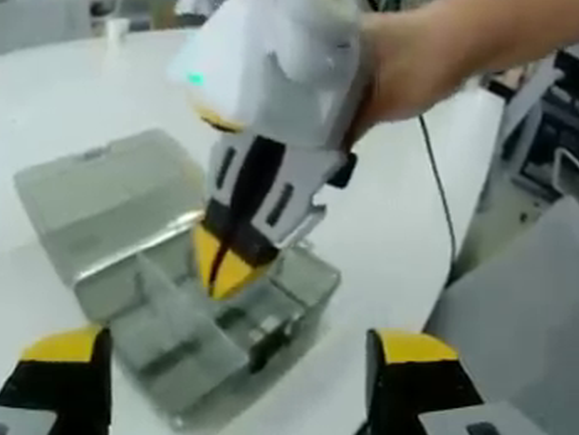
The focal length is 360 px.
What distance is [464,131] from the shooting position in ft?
2.725

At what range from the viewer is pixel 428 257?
39.3 cm

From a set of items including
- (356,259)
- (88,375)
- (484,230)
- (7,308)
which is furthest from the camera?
(484,230)

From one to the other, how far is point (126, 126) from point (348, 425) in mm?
487

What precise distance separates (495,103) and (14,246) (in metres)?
1.689

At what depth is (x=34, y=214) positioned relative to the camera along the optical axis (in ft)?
0.747

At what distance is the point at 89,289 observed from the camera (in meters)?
0.214

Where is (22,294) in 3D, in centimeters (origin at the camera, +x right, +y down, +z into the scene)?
(-21.5, 7.1, 22.9)

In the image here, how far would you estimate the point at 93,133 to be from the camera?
1.484 ft

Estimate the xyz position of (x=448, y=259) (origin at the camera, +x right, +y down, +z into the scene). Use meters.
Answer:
(0.193, 0.053, 0.398)

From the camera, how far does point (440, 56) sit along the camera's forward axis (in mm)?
166

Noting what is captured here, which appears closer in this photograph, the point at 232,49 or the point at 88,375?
the point at 88,375

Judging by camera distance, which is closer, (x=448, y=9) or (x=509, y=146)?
(x=448, y=9)

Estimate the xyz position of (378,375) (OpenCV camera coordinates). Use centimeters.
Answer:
(2.6, 4.4, 9.1)

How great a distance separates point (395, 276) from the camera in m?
0.357

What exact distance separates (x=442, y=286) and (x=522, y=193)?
2.808m

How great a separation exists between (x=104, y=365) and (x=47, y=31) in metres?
1.226

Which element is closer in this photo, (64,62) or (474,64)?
(474,64)

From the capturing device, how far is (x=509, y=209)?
7.396ft

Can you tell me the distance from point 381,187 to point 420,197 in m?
0.062

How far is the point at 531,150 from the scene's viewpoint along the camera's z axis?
2.358m

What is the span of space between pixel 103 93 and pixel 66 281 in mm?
507

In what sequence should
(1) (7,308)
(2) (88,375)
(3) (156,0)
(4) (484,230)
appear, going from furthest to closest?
(3) (156,0), (4) (484,230), (1) (7,308), (2) (88,375)
